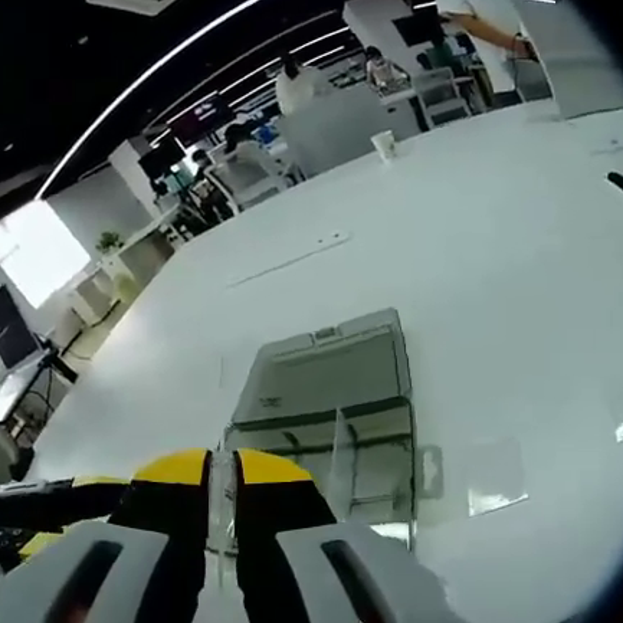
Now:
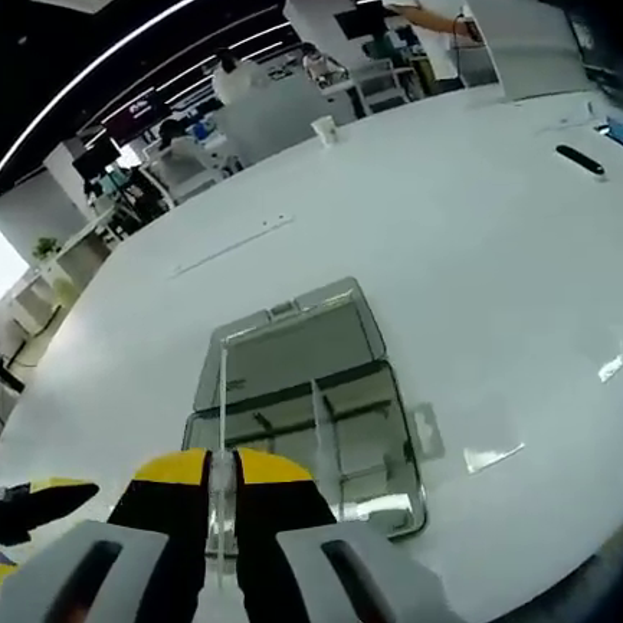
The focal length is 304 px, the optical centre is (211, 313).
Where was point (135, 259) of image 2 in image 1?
[195, 265]
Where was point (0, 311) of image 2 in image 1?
[59, 300]
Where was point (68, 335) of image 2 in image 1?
[126, 331]
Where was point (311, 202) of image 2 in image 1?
[367, 221]
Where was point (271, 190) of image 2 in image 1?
[330, 205]
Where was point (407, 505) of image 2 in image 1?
[406, 536]
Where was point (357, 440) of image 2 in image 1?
[374, 468]
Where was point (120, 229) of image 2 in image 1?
[184, 228]
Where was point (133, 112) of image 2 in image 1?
[197, 115]
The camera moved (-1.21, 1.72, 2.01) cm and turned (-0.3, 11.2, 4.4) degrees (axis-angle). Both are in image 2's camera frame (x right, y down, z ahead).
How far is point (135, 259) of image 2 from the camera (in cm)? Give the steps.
Match in image 1: (195, 265)
Lens distortion: small
With the camera's turn undone = (195, 265) rotated by (0.3, -11.2, -4.4) degrees = (130, 266)
Parallax in y = 266 − 259 = 7 px, too small to triangulate
Depth ≈ 90.5 cm
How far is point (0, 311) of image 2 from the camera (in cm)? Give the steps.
Match in image 1: (59, 300)
Lens distortion: too large to triangulate
Depth ≈ 412.3 cm
